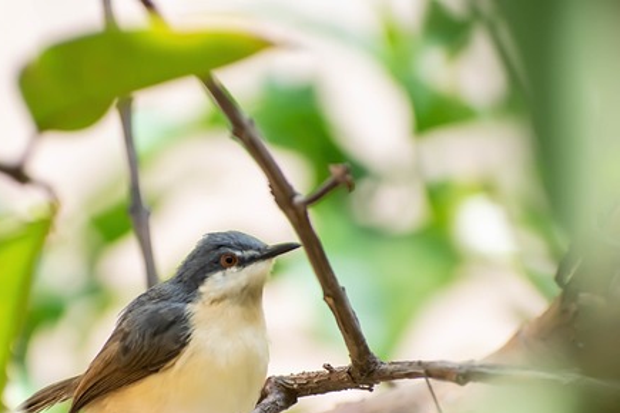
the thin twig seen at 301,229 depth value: 43.4 cm
